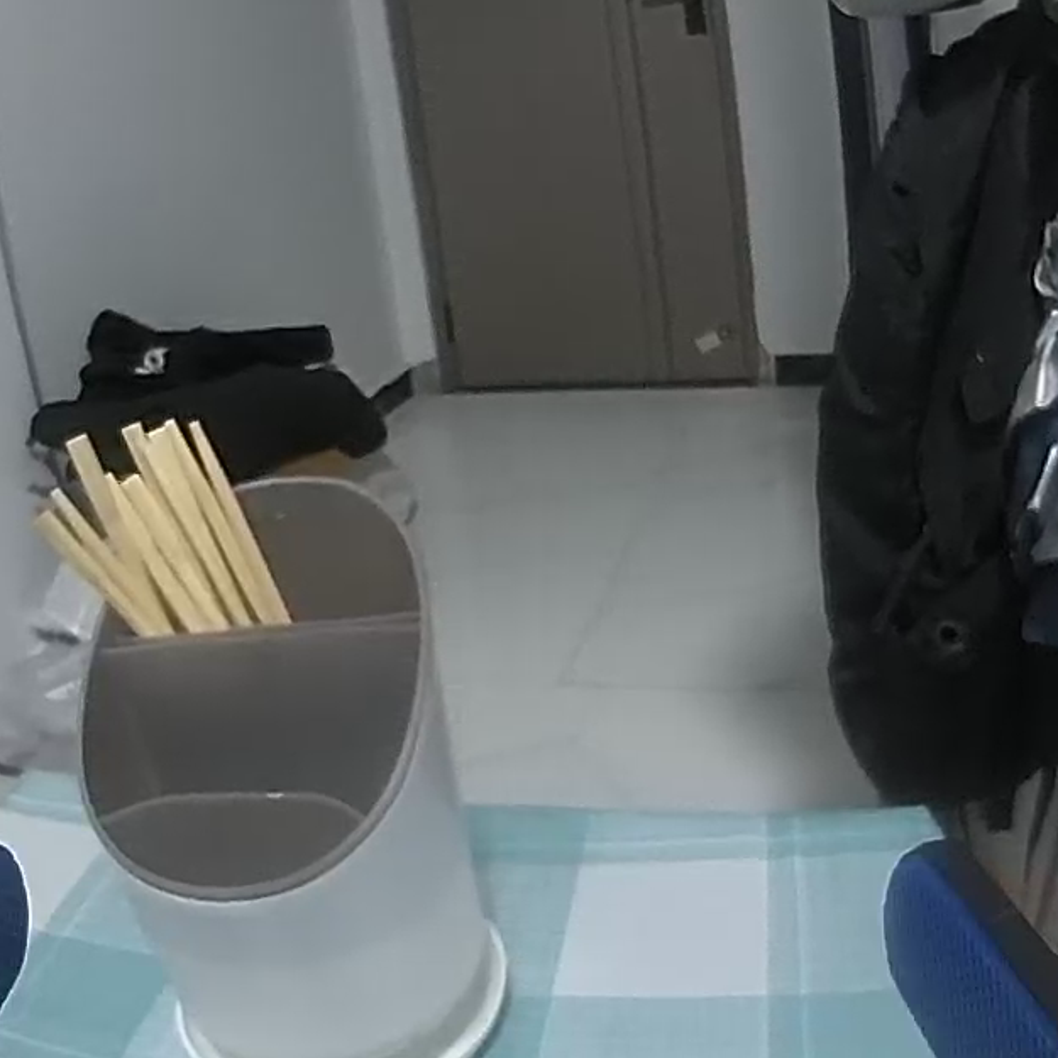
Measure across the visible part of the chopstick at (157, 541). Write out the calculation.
Physical span ≈ 5.7 cm
Endpoints: (81, 575), (240, 505)
Span in the image = sqrt((240 - 81)^2 + (575 - 505)^2) = 174 px
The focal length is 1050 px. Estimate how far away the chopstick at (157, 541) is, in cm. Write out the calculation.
Depth = focal length * physical span / span in the image = 1050 * 5.7 / 174 = 34.4 cm
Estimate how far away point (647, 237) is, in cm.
251.7
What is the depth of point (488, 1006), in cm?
32.3
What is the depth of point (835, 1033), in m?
0.298
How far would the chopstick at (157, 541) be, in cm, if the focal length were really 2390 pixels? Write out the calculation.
Depth = focal length * physical span / span in the image = 2390 * 5.7 / 174 = 78.3 cm
